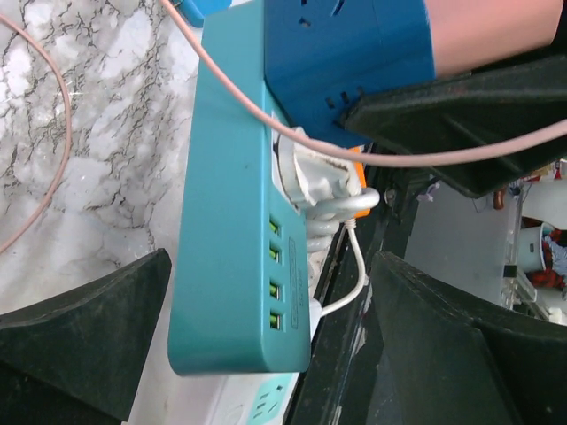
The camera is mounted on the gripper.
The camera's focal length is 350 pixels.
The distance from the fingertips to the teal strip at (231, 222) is 4.4 centimeters.
